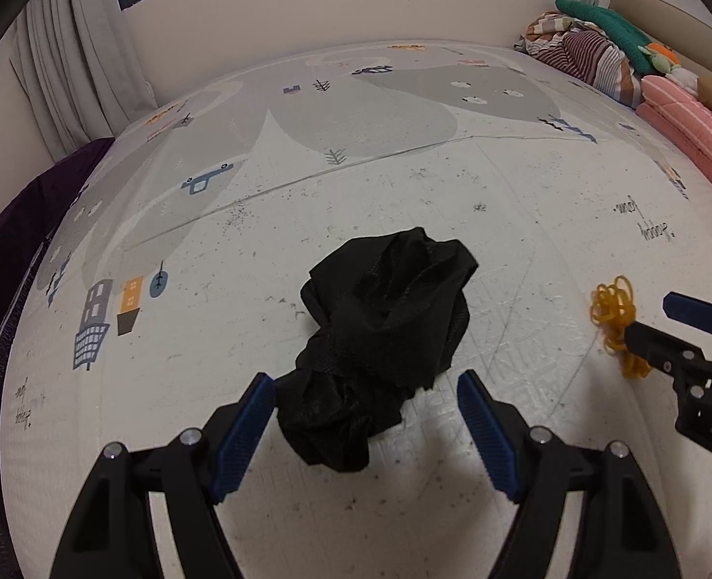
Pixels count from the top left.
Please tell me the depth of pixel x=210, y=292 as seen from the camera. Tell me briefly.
The depth is 211 millimetres.

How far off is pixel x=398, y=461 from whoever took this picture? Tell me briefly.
It's about 137 millimetres away.

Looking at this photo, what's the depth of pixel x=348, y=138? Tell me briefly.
313 millimetres, roughly.

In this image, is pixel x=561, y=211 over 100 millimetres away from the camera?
yes

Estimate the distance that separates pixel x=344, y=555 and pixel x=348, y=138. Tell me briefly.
About 373 millimetres apart.

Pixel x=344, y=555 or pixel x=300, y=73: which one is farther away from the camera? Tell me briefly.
Pixel x=300, y=73 sits farther back.

